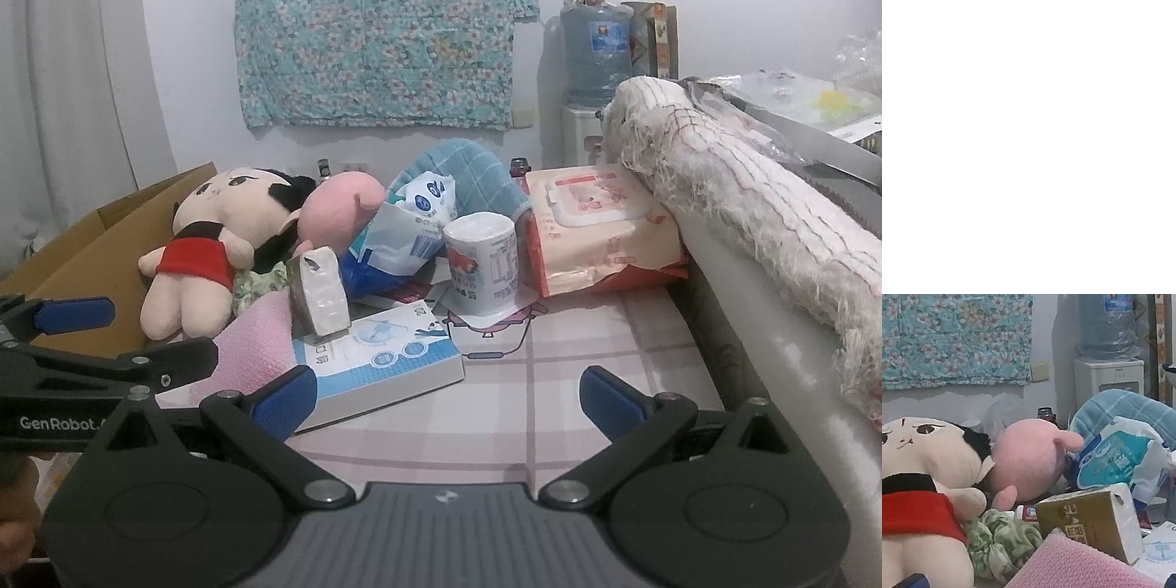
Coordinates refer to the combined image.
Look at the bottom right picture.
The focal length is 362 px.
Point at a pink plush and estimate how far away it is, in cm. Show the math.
Position in the image: (1032, 458)
Endpoints: (998, 497), (1054, 423)
Span in the image = √((1054 - 998)² + (497 - 423)²) = 93 px
Real span ≈ 9.4 cm
Distance = focal length · real span / span in the image = 362 · 9.4 / 93 = 36.6 cm
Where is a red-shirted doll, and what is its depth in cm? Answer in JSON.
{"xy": [909, 502], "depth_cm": 26.2}
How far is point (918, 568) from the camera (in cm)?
24.2
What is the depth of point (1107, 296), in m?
1.32
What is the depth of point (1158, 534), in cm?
28.5
